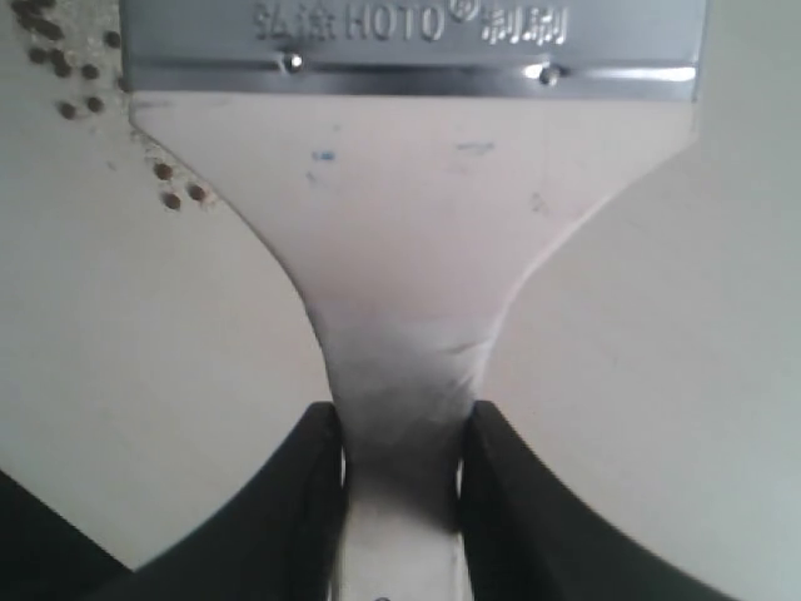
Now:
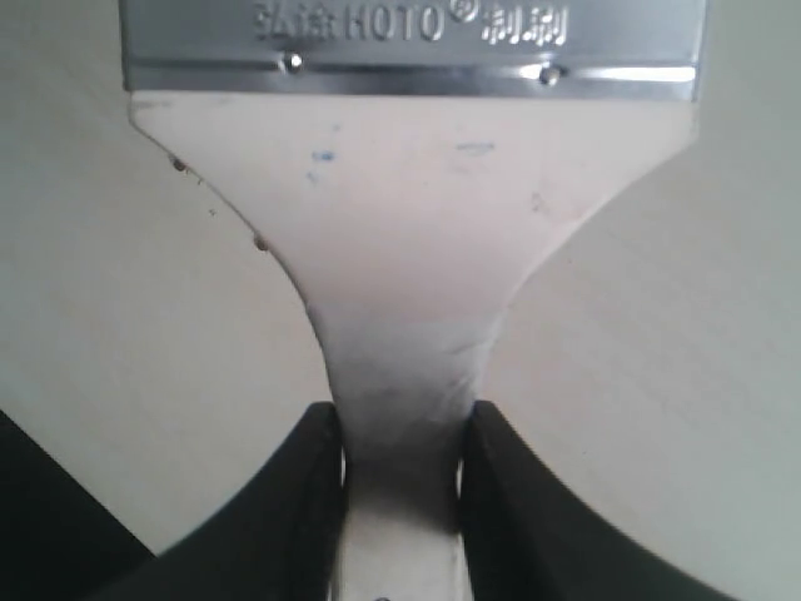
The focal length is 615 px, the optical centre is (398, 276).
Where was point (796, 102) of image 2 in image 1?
[758, 18]
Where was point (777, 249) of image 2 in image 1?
[734, 187]
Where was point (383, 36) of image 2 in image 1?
moved
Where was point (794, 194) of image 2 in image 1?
[753, 124]
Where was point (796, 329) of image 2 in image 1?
[752, 273]
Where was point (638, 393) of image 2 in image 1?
[587, 347]
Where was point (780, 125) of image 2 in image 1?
[740, 46]
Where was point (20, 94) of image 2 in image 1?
out of view
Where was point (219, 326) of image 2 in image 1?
[132, 295]
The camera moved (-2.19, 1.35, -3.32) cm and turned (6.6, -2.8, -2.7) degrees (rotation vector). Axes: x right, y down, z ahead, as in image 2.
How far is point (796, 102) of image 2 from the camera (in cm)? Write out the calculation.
Same point in image 1: (758, 18)
Lens distortion: small
With the camera's turn undone = (758, 18) rotated by (-6.6, 2.8, 2.7) degrees = (794, 109)
Shift in y = 109 - 102 = 7 px, too small to triangulate
Depth by eye ~ 32.9 cm
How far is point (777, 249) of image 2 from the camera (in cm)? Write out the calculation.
Same point in image 1: (734, 187)
Lens distortion: small
With the camera's turn undone = (734, 187) rotated by (-6.6, 2.8, 2.7) degrees = (773, 274)
Shift in y = 274 - 249 = 25 px
Pixels from centre = 274 - 276 = -2 px
Depth = (focal length * move down - pixels from centre * move ahead) / shift = (615 * 1.35 - (-2) * (-3.32)) / 25 = (830.25 - 6.64) / 25 = 823.61 / 25 = 32.9 cm
